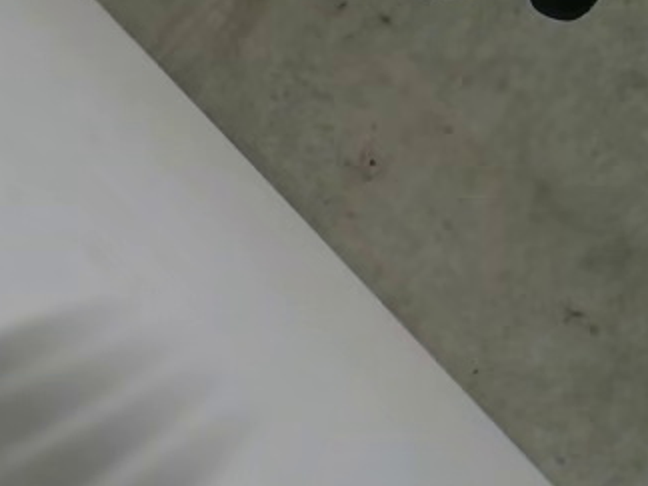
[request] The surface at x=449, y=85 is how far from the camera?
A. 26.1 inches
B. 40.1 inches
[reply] A.
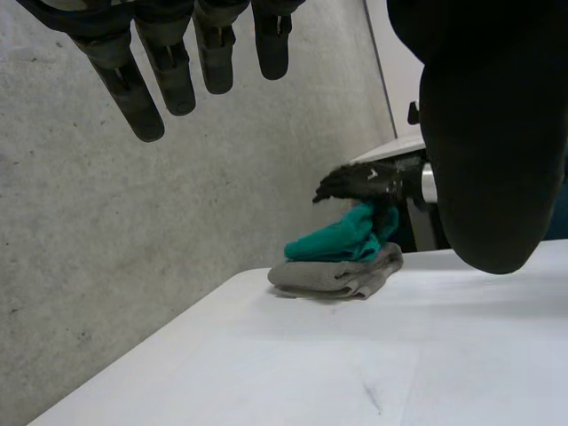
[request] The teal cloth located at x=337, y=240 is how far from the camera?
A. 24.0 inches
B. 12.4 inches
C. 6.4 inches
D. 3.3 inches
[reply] A.
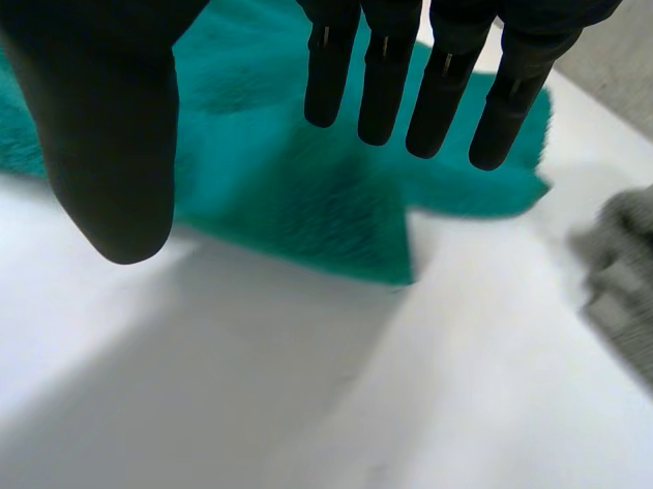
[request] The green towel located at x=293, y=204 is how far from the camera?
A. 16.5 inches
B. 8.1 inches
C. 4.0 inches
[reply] B.
